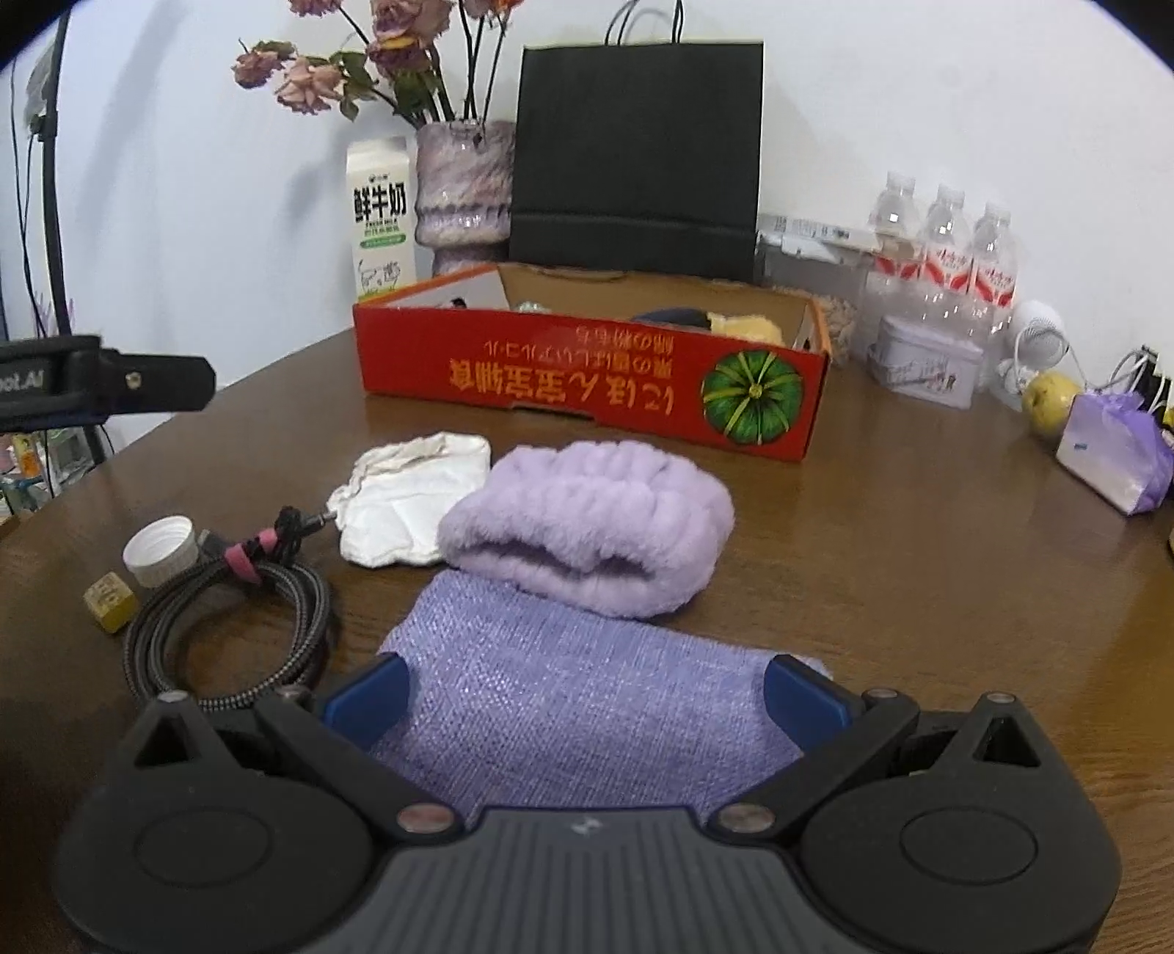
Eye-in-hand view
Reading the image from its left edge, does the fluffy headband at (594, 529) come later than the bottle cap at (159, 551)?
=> yes
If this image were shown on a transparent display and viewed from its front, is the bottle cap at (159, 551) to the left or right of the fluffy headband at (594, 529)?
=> left
